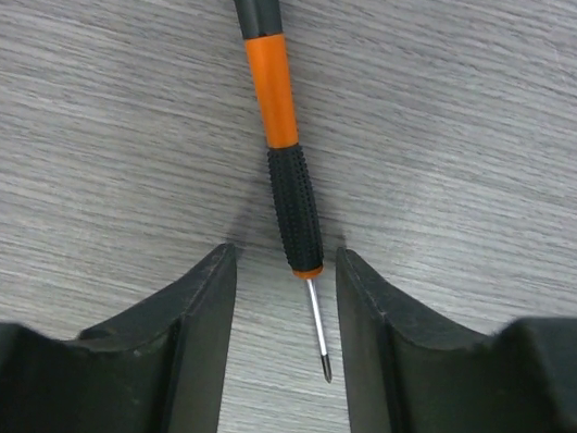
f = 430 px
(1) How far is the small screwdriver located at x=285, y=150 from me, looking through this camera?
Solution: Around 12.8 cm.
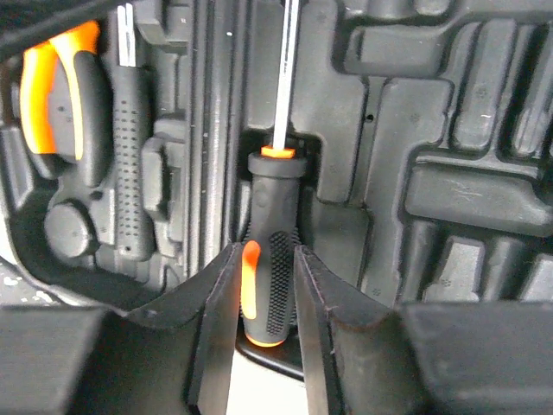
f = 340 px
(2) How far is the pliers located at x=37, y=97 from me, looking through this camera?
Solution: Around 18.8 cm.
